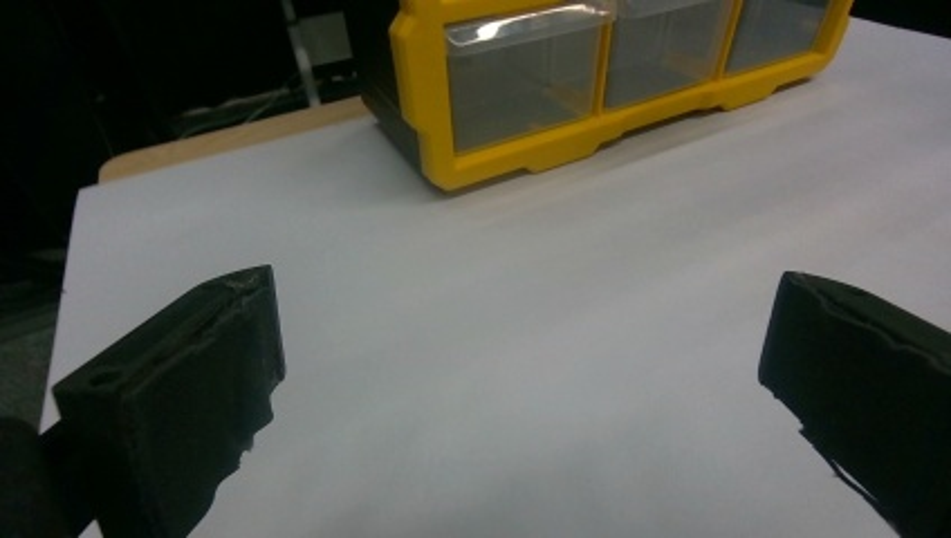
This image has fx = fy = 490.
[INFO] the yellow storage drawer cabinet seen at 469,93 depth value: 29.1cm.
